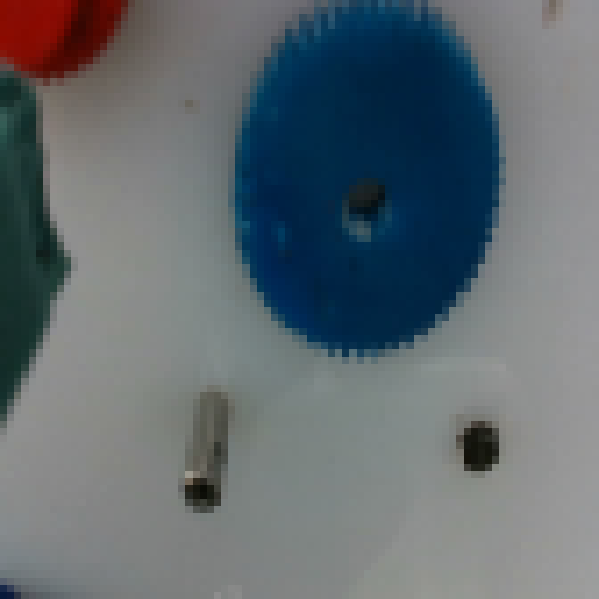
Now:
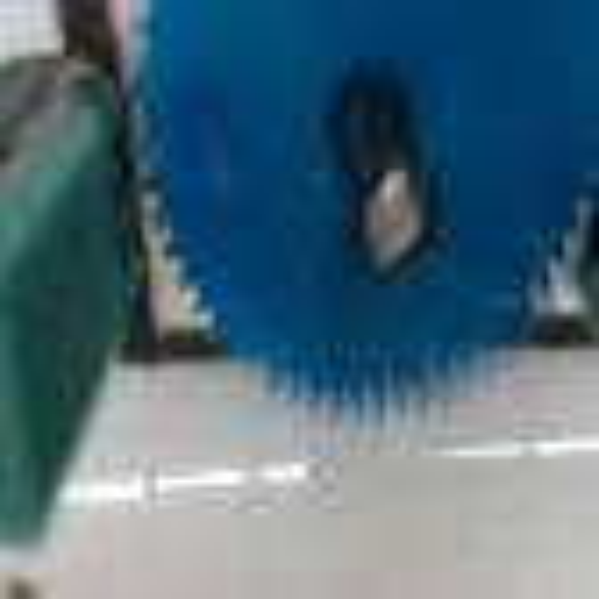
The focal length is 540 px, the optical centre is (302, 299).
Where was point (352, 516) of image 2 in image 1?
out of view
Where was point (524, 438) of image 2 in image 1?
out of view
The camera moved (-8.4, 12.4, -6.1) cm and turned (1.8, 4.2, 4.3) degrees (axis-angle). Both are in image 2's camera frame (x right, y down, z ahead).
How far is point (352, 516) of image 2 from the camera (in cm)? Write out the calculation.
In image 1: out of view, so can't triangulate
Depth ≈ 39.2 cm
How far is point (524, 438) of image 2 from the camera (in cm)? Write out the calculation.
In image 1: out of view, so can't triangulate
Depth ≈ 36.5 cm
